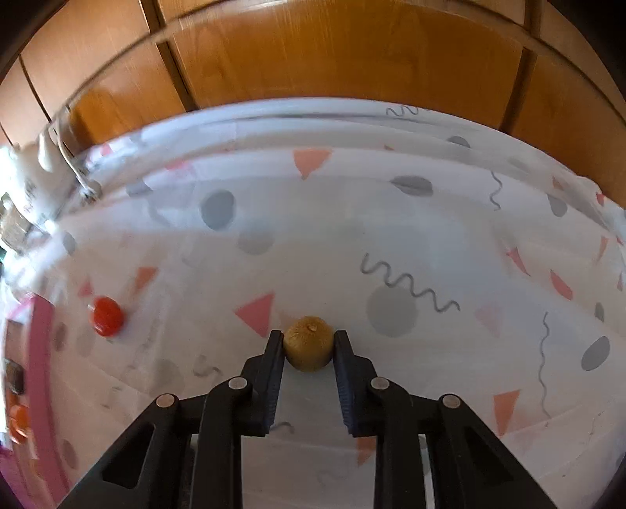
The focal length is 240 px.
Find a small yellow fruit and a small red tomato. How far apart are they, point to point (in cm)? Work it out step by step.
Small yellow fruit: at (307, 342), depth ≈ 10.6 cm
Small red tomato: at (107, 315), depth ≈ 12.6 cm
Gap across the image ≈ 14.2 cm
Depth gap = 12.6 - 10.6 = 2.0 cm
Distance = sqrt(gap across the image^2 + depth gap^2) = sqrt(14.2^2 + 2.0^2) = 14.3 cm
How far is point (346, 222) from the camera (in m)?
0.151
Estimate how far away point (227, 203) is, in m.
0.164
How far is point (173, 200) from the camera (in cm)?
17.0
